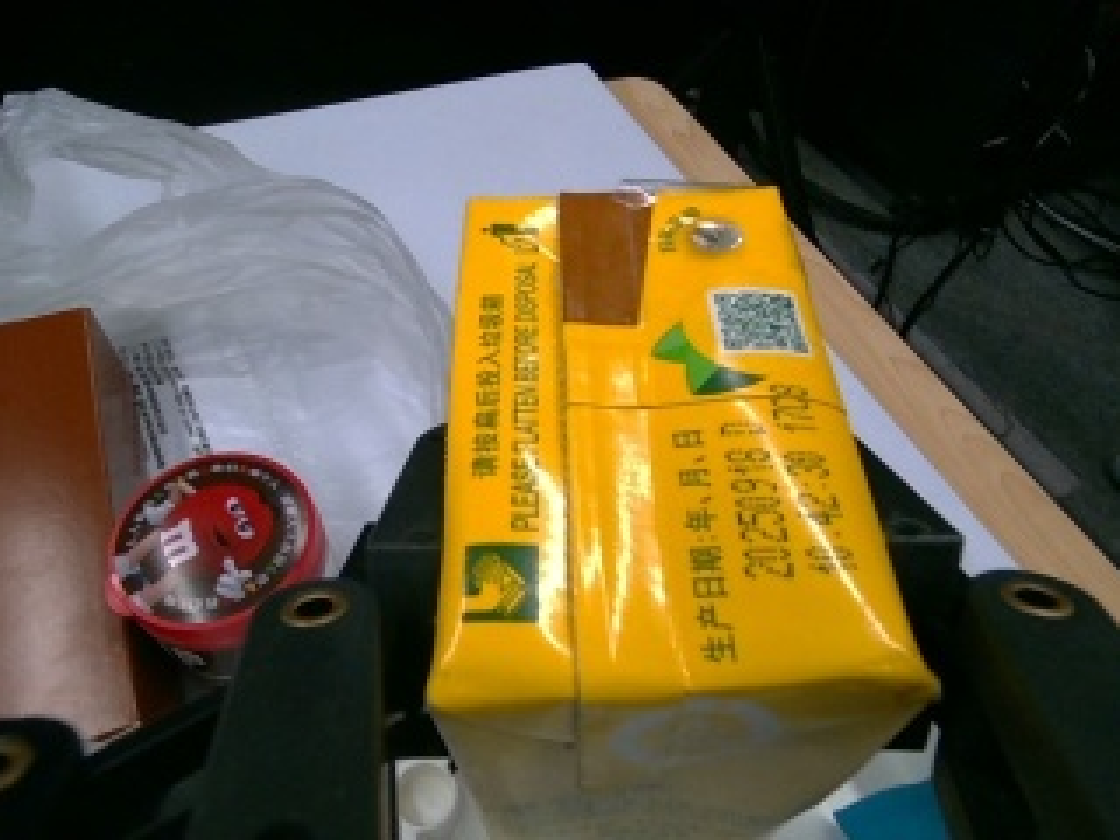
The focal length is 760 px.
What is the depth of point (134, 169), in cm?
32.6
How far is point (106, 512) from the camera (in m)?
0.266
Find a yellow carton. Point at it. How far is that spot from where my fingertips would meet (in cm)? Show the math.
Where the fingertips would meet: pixel (625, 464), depth ~ 11.2 cm
Yellow carton: pixel (684, 673), depth ~ 6.3 cm
Forward = object depth - fingertip depth = 6.3 - 11.2 = -4.9 cm
Right of the fingertips ~ 0.1 cm
Down from the fingertips ~ 1.4 cm
Distance = sqrt(forward**2 + right**2 + down**2) = sqrt((-4.9)**2 + 0.1**2 + 1.4**2) = 5.1 cm
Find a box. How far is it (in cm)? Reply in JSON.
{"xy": [54, 659], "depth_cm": 23.5}
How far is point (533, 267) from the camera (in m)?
0.087
